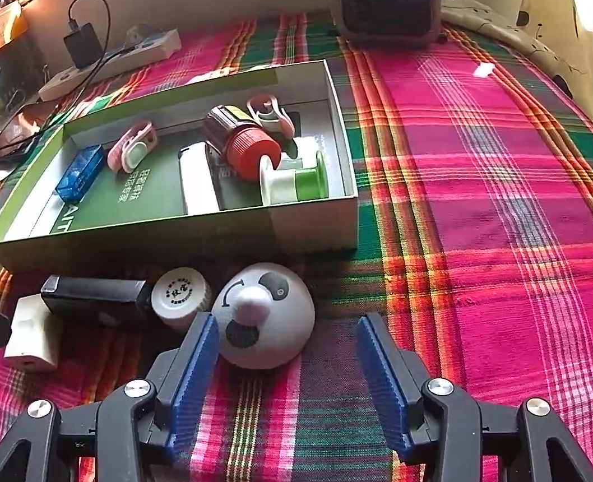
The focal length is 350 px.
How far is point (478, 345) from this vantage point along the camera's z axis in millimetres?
125

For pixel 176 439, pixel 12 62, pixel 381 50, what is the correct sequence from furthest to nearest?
pixel 12 62, pixel 381 50, pixel 176 439

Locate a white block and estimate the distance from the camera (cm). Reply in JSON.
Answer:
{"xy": [27, 335], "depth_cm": 13.4}

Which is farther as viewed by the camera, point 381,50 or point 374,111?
point 381,50

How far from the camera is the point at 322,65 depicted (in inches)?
8.95

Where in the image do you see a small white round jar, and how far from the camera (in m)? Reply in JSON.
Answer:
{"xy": [182, 296], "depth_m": 0.139}

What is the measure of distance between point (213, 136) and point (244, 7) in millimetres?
400

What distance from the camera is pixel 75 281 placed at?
14.3 centimetres

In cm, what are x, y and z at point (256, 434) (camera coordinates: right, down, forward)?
(-1.5, 7.4, 11.7)

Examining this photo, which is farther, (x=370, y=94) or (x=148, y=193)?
(x=370, y=94)

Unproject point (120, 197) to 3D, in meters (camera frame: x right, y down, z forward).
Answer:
(-0.122, -0.030, 0.216)

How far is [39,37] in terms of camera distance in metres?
0.465

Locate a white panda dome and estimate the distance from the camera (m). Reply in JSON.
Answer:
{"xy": [268, 313], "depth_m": 0.129}

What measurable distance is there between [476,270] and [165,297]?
0.142 metres

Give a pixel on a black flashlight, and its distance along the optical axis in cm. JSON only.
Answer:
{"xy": [94, 296], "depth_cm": 13.6}

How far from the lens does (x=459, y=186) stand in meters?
0.180

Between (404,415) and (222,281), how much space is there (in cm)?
11.4

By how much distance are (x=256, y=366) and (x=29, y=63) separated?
2.516ft

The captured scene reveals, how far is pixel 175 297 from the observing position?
139 mm

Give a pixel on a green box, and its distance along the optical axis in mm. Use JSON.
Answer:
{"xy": [315, 223], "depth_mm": 149}

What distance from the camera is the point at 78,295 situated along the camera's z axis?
13.7 cm

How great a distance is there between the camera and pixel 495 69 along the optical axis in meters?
0.276
